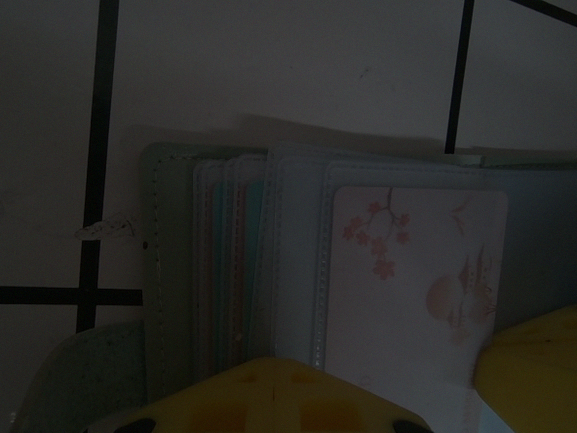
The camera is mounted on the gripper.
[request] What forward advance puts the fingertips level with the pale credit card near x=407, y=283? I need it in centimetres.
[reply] 1.7 centimeters
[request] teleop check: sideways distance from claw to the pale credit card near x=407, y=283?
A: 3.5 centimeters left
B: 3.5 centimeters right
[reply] B
